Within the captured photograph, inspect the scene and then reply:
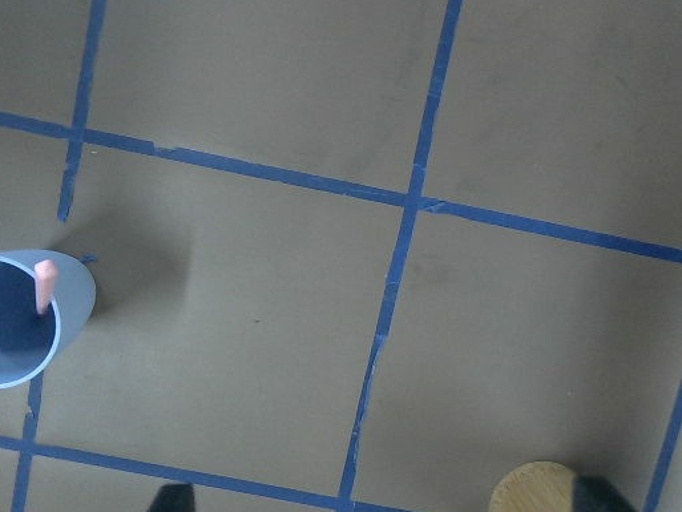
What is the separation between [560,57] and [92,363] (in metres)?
0.407

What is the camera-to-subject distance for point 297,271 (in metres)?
0.455

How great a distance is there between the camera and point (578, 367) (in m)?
0.469

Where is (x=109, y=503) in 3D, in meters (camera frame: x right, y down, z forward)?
(-0.178, 0.190, 0.469)

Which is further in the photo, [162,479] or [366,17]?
[162,479]

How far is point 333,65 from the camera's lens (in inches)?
17.31

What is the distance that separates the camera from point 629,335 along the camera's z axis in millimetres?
467

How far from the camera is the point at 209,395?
0.462m

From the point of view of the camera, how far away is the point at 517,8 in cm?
43.9

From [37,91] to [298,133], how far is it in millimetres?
186

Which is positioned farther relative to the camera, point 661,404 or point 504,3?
point 661,404

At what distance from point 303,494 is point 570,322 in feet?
0.793

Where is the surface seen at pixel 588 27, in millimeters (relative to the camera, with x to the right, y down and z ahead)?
(175, -162, 442)

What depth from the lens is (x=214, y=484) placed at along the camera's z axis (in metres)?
0.470

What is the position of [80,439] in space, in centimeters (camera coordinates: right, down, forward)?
(-19.8, 13.9, 46.4)

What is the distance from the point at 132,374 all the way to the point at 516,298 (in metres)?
0.292

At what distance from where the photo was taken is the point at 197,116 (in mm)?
441

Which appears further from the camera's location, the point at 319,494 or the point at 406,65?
the point at 319,494

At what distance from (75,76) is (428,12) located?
25.2 cm

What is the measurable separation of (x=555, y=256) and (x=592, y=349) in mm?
77

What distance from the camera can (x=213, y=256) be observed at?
0.452 metres
